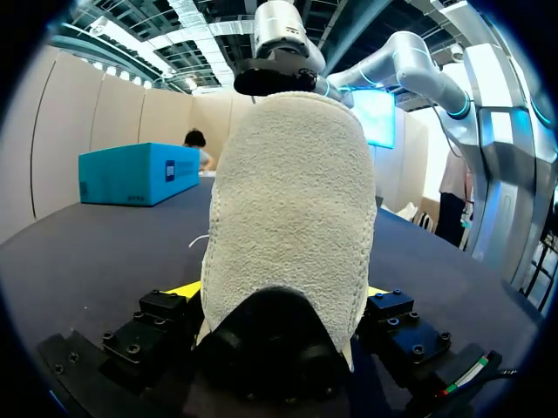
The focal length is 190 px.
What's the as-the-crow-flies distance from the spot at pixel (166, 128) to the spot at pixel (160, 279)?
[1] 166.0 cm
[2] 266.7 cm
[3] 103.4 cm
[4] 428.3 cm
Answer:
[2] 266.7 cm
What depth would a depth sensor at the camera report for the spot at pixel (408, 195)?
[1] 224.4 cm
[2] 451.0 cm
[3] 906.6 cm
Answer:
[1] 224.4 cm
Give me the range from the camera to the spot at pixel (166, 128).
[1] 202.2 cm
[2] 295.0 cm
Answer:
[1] 202.2 cm
